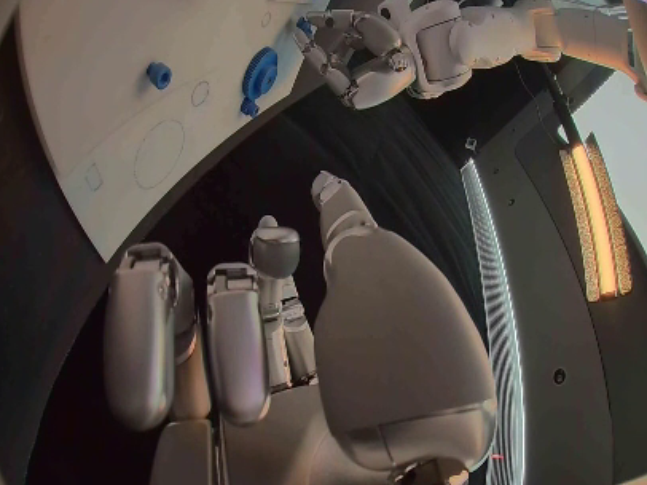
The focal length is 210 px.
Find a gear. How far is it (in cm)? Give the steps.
Pixel: (258, 70)
Endpoints: (244, 113), (272, 49)
Apparent size = sqrt((272 - 244)**2 + (113 - 49)**2) = 70 px
True size ~ 7.7 cm
Depth = focal length * true size / apparent size = 210 * 7.7 / 70 = 23.1 cm
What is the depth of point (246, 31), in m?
0.16
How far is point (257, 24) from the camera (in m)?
0.17
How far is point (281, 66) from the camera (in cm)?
27.2
